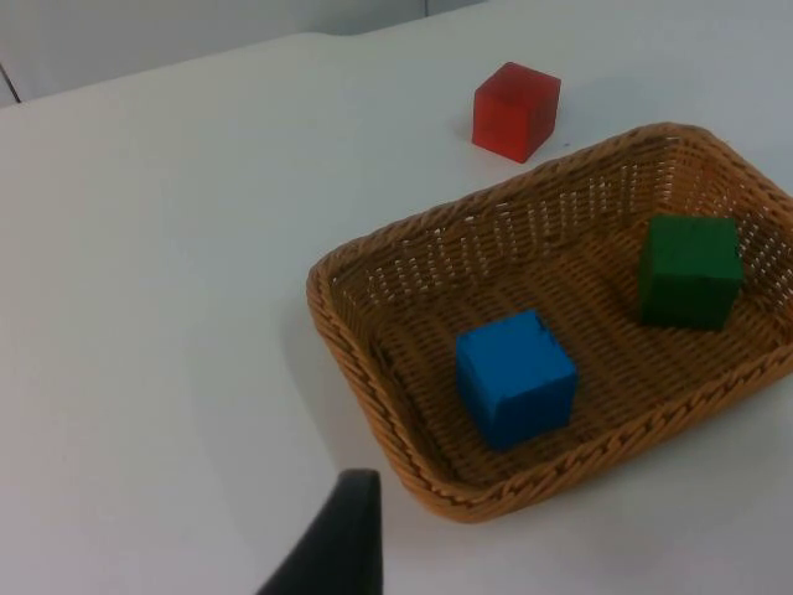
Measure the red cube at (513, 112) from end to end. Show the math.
True span ≈ 6.8 cm
Edge pixels: (499, 153), (529, 68)
Apparent span = √((529 − 499)² + (153 − 68)²) = 90 px
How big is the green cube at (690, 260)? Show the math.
True span ≈ 6.7 cm
Edge pixels: (688, 327), (693, 216)
Apparent span = √((693 − 688)² + (327 − 216)²) = 111 px
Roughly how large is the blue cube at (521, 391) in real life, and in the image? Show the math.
True span ≈ 6.8 cm
Edge pixels: (493, 322), (539, 434)
Apparent span = √((539 − 493)² + (434 − 322)²) = 121 px
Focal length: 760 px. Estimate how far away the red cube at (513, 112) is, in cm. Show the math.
Depth = focal length × true span ÷ apparent span = 760 × 6.8 ÷ 90 = 57.4 cm
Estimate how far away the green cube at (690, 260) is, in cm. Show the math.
Depth = focal length × true span ÷ apparent span = 760 × 6.7 ÷ 111 = 45.9 cm
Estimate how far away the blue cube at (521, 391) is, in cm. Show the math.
Depth = focal length × true span ÷ apparent span = 760 × 6.8 ÷ 121 = 42.7 cm
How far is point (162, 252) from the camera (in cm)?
55.7
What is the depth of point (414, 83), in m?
0.679
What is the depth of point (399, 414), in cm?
39.7
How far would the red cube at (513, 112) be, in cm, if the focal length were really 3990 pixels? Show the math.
Depth = focal length × true span ÷ apparent span = 3990 × 6.8 ÷ 90 = 301.5 cm
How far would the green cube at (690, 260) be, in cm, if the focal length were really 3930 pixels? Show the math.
Depth = focal length × true span ÷ apparent span = 3930 × 6.7 ÷ 111 = 237.2 cm
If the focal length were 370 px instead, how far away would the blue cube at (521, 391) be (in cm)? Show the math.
Depth = focal length × true span ÷ apparent span = 370 × 6.8 ÷ 121 = 20.8 cm
